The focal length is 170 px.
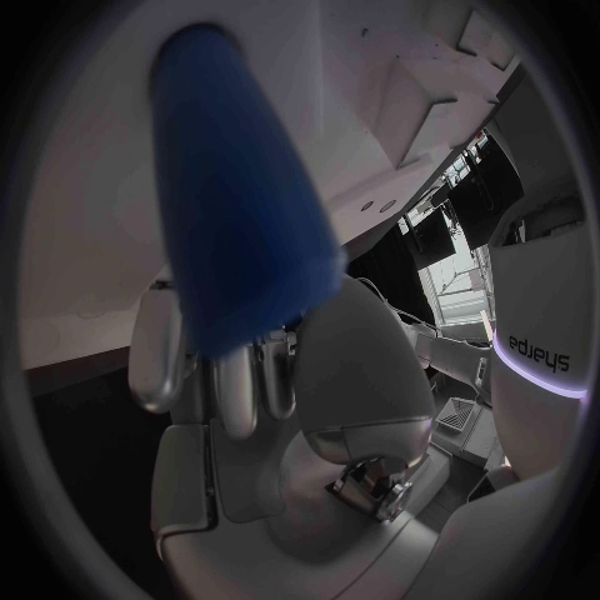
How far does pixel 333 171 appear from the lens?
0.284ft

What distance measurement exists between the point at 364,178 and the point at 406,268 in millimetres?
1571

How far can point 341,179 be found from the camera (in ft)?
0.322

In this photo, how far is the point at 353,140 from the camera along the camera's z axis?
68mm

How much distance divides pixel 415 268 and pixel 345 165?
1.634 m

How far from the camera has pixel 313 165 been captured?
0.074 metres

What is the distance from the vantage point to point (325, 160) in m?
0.075

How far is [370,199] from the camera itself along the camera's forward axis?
0.417ft

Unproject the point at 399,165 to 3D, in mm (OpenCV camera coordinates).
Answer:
(53, -55, 66)

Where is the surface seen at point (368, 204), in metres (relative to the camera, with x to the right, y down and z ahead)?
(0.066, -0.070, 0.136)

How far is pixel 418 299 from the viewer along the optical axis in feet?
4.224

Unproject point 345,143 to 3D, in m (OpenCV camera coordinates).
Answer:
(0.025, -0.063, 0.068)

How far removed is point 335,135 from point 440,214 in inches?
64.71

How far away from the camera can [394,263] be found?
135.7cm

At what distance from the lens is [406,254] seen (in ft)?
4.394
